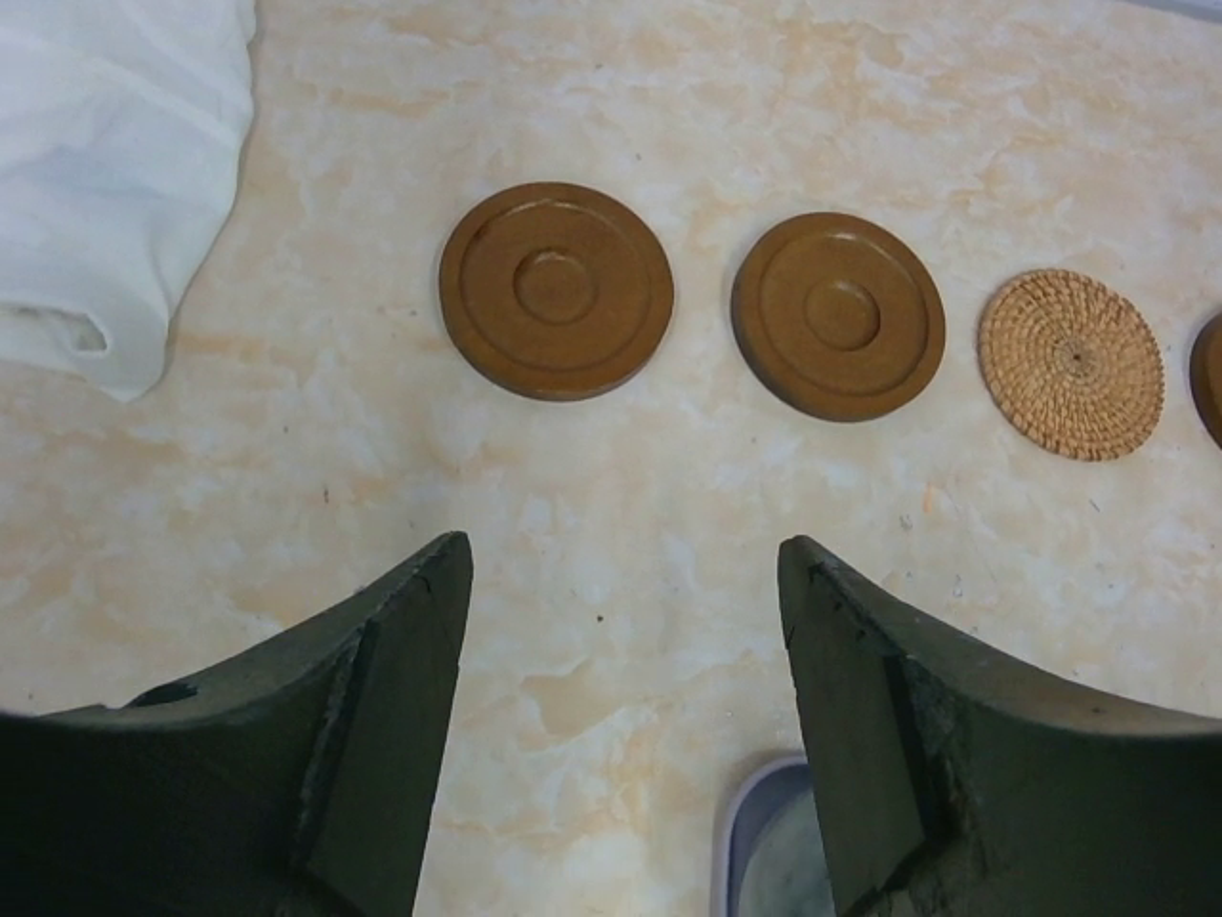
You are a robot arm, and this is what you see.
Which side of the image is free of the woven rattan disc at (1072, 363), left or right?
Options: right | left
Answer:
left
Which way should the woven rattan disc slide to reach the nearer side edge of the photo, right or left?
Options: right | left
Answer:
right
